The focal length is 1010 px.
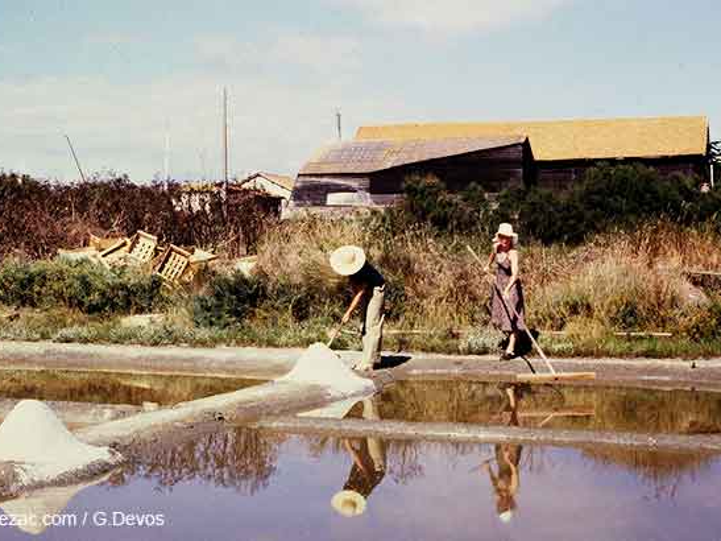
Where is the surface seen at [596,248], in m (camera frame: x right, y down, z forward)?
(3.65, -0.34, 15.71)

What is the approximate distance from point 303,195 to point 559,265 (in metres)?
26.3

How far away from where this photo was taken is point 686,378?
36.6ft

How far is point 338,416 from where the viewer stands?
9.14 m

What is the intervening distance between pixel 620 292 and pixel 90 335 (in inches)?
294

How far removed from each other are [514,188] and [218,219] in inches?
511

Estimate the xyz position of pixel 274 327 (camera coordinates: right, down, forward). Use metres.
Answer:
(-1.25, 0.83, 14.73)

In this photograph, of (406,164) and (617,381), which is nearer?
(617,381)

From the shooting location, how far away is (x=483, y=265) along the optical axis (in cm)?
1307

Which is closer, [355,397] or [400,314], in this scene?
[355,397]

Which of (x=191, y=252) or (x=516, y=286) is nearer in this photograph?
(x=516, y=286)

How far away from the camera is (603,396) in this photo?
10.3m

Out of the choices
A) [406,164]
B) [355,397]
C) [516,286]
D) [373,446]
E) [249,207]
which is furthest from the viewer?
[406,164]

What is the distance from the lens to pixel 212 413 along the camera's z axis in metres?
8.74

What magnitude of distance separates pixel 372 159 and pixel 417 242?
2415 centimetres

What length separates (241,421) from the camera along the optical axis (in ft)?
28.8

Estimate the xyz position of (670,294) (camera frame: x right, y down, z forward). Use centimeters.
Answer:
(424, 33, 1393)

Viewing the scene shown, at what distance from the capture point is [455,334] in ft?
45.8

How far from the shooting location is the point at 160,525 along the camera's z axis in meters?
5.78

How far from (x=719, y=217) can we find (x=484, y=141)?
14729 mm

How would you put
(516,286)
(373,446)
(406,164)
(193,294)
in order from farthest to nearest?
1. (406,164)
2. (193,294)
3. (516,286)
4. (373,446)

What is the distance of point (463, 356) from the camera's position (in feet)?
41.5

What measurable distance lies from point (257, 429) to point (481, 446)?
1916 millimetres
